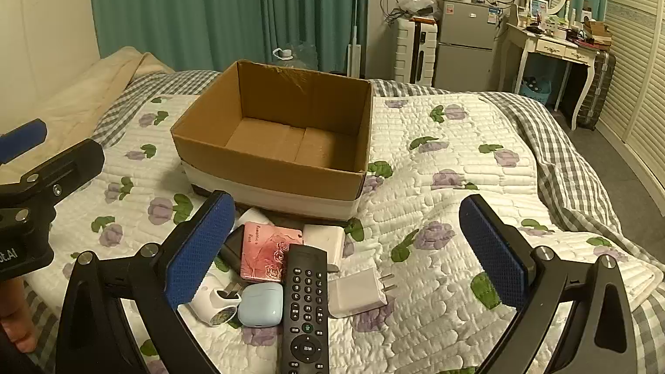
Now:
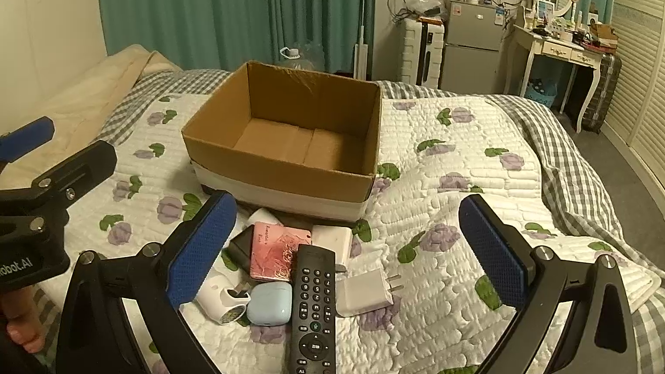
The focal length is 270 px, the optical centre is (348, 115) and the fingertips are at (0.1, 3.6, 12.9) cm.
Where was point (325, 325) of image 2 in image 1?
[317, 326]
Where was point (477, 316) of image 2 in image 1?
[473, 316]
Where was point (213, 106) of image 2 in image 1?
[203, 106]
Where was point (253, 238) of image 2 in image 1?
[244, 238]
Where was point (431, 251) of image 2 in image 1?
[425, 249]
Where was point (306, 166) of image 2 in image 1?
[297, 164]
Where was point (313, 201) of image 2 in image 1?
[305, 200]
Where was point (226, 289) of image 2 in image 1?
[215, 290]
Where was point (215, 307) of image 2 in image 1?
[205, 308]
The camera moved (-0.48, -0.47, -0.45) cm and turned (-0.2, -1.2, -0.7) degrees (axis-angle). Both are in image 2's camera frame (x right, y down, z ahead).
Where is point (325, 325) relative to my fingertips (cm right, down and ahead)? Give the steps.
In image 1: (317, 326)
Lens distortion: too large to triangulate
Depth by eye ≈ 18.5 cm
Right of the camera ≈ -2.0 cm
Down from the camera ≈ 18.5 cm
From the fingertips = (right, down, depth) - fingertips = (-2.0, 18.5, 18.5) - (0.1, 3.6, 12.9) = (-2.1, 14.9, 5.6) cm
Between the fingers? no
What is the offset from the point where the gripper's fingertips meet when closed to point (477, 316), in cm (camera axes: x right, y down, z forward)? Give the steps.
In image 1: (473, 316)
Lens distortion: too large to triangulate
Depth by eye ≈ 14.5 cm
Right of the camera ≈ 9.9 cm
Down from the camera ≈ 15.3 cm
From the fingertips = (right, down, depth) - fingertips = (9.9, 15.3, 14.5) - (0.1, 3.6, 12.9) = (9.8, 11.7, 1.6) cm
Between the fingers? no
